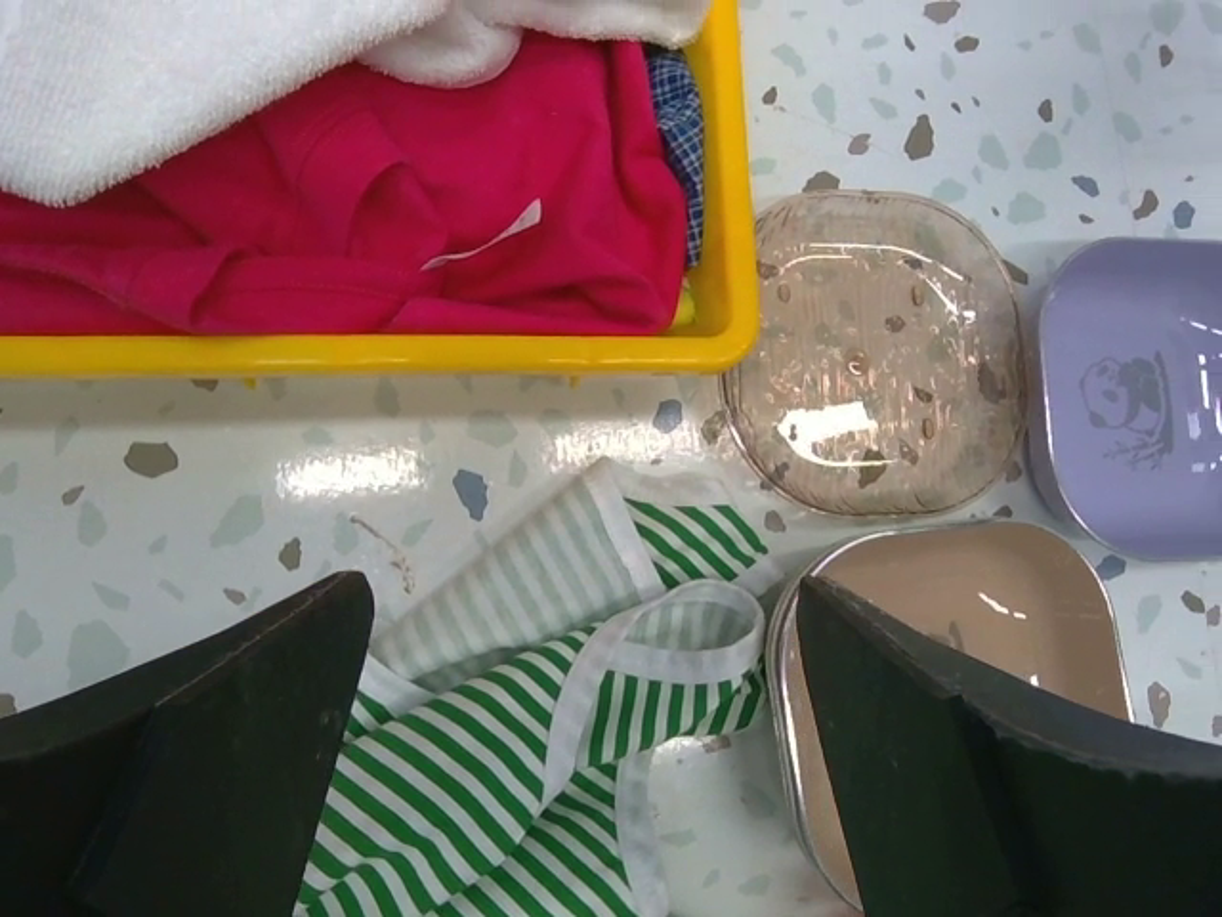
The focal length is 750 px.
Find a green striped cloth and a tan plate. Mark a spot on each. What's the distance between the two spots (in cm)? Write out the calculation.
Green striped cloth: at (497, 763), depth: about 24.8 cm
Tan plate: at (869, 354), depth: about 34.1 cm
Difference in the image plane: about 21.6 cm
Depth difference = 34.1 - 24.8 = 9.3 cm
Distance = sqrt(difference in the image plane^2 + depth difference^2) = sqrt(21.6^2 + 9.3^2) = 23.5 cm
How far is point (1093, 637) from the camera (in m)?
0.301
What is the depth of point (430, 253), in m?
0.252
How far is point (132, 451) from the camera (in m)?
0.285
